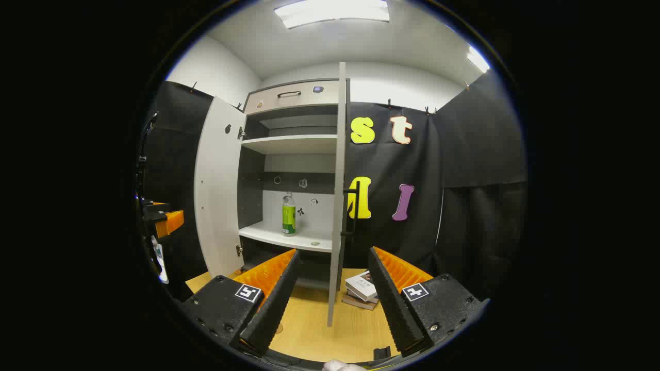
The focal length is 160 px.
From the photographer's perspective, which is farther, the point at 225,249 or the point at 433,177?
the point at 433,177

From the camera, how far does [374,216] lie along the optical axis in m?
1.037

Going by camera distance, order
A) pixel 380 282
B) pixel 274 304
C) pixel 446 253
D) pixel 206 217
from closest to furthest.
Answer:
pixel 274 304 < pixel 380 282 < pixel 206 217 < pixel 446 253

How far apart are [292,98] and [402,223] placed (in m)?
1.100

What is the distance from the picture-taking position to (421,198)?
97.4 cm

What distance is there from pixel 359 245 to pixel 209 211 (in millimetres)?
972

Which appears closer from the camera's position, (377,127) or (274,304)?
(274,304)

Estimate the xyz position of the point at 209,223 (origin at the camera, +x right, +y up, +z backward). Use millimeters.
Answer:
(-527, -126, -507)

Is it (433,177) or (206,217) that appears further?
(433,177)

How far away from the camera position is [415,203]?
0.986 meters

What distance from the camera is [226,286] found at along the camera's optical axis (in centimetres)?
6.1

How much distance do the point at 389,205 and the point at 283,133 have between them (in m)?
0.876

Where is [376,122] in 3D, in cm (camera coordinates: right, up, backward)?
(34.5, 63.9, -99.3)

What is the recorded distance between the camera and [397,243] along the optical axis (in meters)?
1.016

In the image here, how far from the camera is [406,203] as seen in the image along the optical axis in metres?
1.000

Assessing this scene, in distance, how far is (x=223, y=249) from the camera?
57.1 cm

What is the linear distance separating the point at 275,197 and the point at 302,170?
9.97 inches

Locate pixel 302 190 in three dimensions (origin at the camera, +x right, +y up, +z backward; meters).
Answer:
(-0.156, 0.048, -0.884)

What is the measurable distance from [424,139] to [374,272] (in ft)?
3.986

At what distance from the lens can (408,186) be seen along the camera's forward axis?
0.990 meters

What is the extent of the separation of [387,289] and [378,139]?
1.112 m

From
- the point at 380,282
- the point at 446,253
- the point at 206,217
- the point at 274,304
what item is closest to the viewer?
the point at 274,304

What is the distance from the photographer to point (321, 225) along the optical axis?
87.6 cm
